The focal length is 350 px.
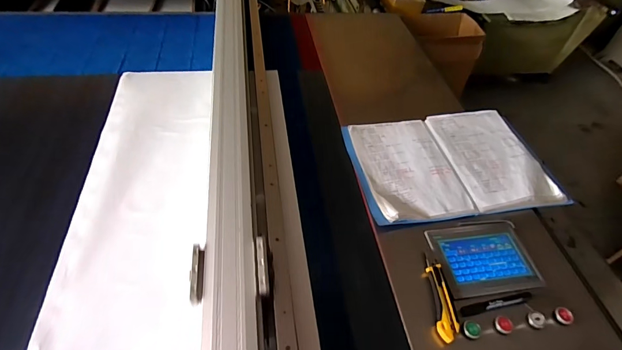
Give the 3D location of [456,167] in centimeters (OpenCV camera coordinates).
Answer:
(34.7, -1.7, 82.8)

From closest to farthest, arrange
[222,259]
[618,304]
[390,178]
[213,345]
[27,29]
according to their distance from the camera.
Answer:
[213,345]
[222,259]
[390,178]
[27,29]
[618,304]

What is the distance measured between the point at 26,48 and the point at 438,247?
1.292 m

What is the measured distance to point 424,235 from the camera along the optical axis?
2.335 feet

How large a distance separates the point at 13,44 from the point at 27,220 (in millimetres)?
715

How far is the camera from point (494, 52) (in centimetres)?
219.2

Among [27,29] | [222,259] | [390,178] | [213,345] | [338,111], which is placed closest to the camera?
[213,345]

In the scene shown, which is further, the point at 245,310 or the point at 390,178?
the point at 390,178

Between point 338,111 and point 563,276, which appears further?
point 338,111

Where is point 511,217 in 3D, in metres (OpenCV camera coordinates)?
(0.436, 0.092, 0.756)

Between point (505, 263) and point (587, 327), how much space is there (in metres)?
0.157

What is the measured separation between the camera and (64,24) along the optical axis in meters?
1.160

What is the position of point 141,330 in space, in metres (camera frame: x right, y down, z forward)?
(-0.283, 0.258, 0.579)

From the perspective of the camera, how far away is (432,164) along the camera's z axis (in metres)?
0.834

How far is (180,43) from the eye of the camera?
3.667 ft

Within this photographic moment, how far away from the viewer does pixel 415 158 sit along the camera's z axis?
84.8cm

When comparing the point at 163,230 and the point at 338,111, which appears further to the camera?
the point at 338,111

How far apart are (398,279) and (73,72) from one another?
39.86 inches

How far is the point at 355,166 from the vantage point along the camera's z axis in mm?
827

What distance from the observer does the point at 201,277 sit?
1.732ft

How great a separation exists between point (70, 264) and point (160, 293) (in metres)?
0.174

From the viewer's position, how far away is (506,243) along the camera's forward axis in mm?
716

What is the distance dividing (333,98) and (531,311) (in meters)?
0.690
